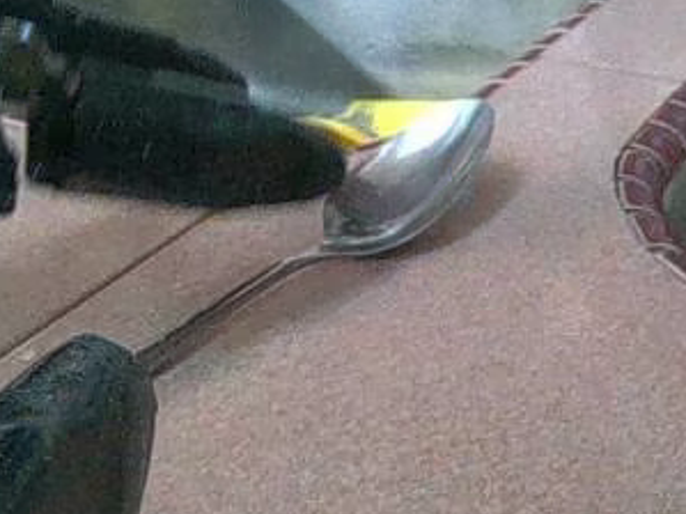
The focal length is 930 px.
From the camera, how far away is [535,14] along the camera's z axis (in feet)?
1.87

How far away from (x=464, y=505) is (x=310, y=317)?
0.260 feet

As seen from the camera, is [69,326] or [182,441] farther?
[69,326]

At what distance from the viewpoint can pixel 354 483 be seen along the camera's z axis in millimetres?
195

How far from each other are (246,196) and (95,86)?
0.165 feet

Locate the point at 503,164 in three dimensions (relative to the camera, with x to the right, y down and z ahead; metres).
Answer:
(0.054, -0.031, 0.309)

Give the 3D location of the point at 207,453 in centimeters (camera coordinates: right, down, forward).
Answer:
(-3.1, 4.5, 20.9)

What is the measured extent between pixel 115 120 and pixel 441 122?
0.10 metres

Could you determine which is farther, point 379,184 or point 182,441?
point 379,184

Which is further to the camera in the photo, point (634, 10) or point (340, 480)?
point (634, 10)

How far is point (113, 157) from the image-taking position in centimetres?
23.1

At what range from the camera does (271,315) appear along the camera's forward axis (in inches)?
9.89

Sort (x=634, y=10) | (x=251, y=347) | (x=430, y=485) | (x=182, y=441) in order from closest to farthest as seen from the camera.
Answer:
1. (x=430, y=485)
2. (x=182, y=441)
3. (x=251, y=347)
4. (x=634, y=10)

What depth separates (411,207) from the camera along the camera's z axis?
0.26 meters

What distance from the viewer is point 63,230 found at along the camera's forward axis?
306mm

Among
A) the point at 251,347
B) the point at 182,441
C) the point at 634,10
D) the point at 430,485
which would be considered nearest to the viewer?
the point at 430,485

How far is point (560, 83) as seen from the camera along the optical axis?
14.19 inches

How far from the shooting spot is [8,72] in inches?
8.70

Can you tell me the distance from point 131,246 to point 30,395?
213 mm

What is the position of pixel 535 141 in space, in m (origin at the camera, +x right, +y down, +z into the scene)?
(0.067, -0.040, 0.321)

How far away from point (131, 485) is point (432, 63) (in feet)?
1.88

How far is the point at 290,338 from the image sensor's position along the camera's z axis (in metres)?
0.24

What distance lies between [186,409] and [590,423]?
95 mm
